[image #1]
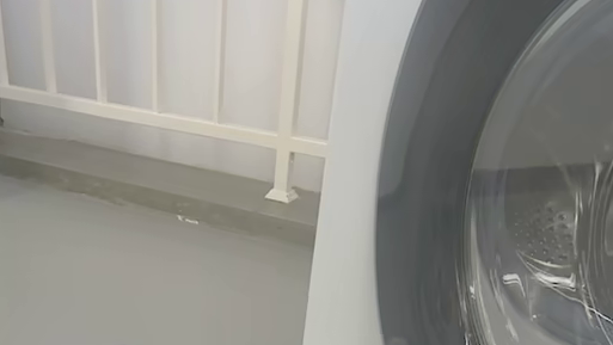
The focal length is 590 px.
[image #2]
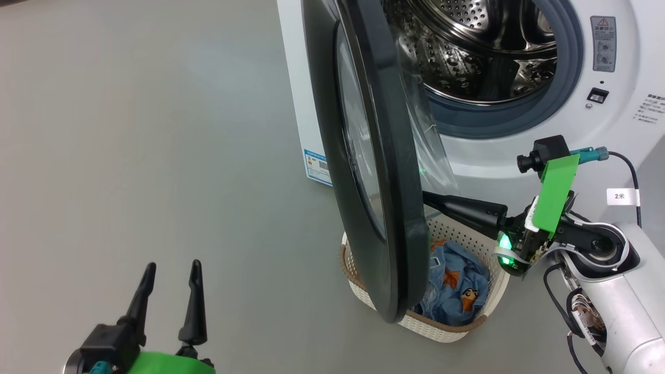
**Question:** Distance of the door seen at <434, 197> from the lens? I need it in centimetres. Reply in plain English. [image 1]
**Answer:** The distance between the camera and the door seen at <434, 197> comes out to 51.8 centimetres.

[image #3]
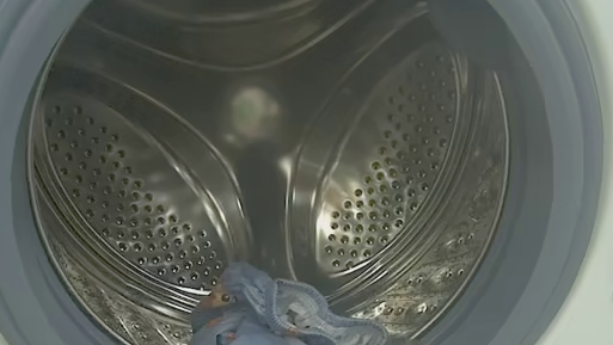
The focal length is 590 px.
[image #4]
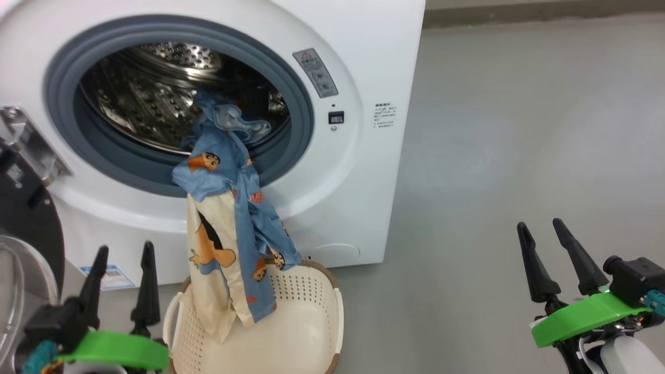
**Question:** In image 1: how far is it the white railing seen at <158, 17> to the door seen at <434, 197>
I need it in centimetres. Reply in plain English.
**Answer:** The estimated distance from the door seen at <434, 197> to the white railing seen at <158, 17> is 125.4 centimetres.

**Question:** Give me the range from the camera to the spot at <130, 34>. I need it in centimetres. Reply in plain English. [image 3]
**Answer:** From where the picture was taken, the spot at <130, 34> is about 59.6 centimetres away.

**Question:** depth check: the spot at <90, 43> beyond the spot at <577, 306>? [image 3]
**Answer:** yes

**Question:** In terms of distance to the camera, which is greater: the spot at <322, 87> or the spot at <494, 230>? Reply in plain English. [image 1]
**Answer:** Ranking the spot at <322, 87> and the spot at <494, 230> by depth, the farther comes out as the spot at <322, 87>.

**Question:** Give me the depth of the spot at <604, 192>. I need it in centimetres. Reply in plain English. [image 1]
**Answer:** Looking through the camera, the spot at <604, 192> is about 52.9 centimetres away.

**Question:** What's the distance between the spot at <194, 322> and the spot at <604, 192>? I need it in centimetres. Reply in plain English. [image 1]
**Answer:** In the real scene, the spot at <194, 322> and the spot at <604, 192> are separated by 76.6 centimetres, point to point.

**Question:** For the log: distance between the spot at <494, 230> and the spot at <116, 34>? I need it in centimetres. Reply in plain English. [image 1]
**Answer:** Taking depth into account, the spot at <494, 230> and the spot at <116, 34> are 138.6 centimetres apart.

